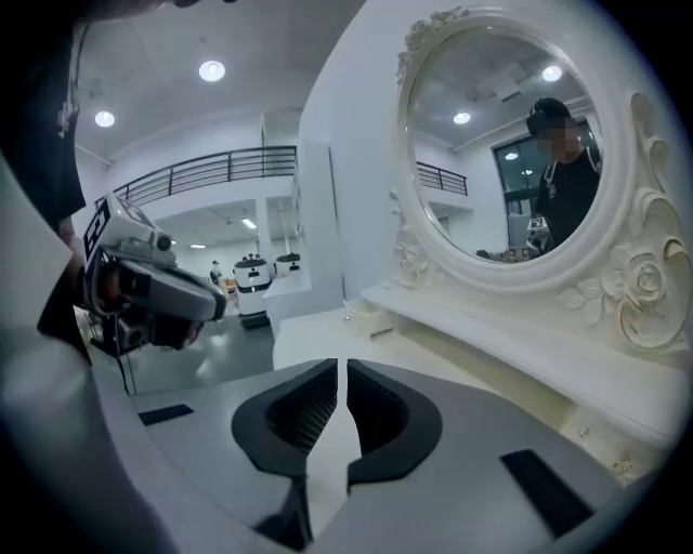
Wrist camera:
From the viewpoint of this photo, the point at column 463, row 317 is 27.5 centimetres away.
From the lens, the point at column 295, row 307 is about 117.8 centimetres away.
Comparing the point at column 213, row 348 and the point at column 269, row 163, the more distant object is the point at column 269, row 163.
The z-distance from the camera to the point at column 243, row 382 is 6.2 centimetres.
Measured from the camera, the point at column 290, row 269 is 250.8 centimetres away.
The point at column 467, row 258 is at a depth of 30.8 centimetres.
